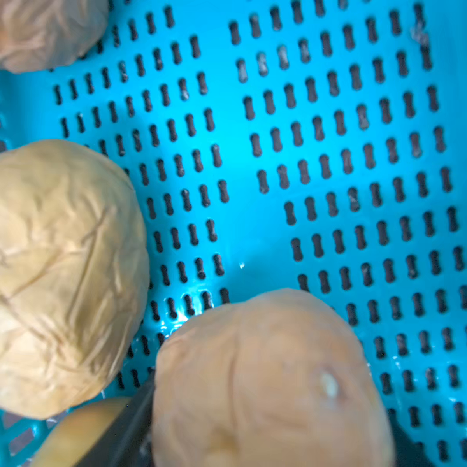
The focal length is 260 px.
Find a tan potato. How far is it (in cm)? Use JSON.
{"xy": [266, 396], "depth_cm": 5.7}
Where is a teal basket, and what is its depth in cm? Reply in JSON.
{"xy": [380, 154], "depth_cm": 10.8}
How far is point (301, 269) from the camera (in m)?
0.116
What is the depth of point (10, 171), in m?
0.078
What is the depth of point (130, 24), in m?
0.121
